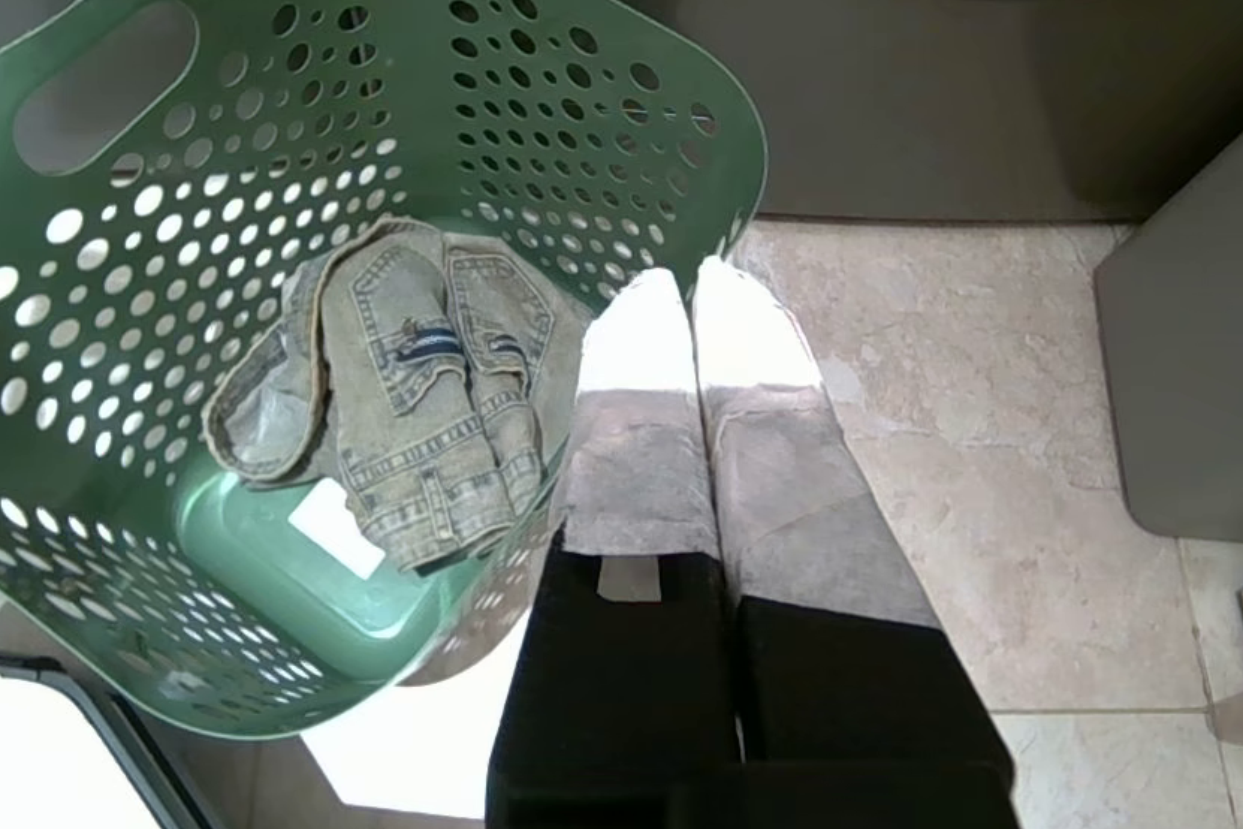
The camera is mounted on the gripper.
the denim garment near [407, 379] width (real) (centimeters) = 19.9
